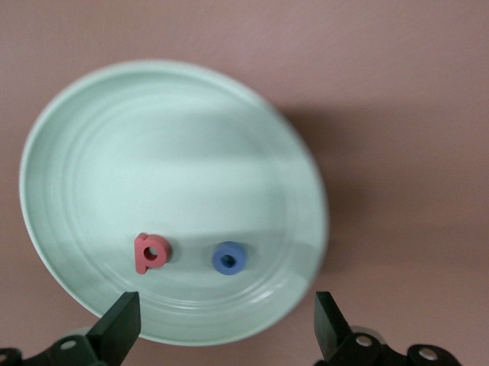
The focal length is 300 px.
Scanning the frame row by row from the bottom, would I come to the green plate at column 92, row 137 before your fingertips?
No
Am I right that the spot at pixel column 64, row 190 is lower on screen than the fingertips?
No
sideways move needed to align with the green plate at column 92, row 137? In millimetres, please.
Left 90 mm
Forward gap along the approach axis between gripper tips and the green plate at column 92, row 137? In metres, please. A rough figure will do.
0.03 m
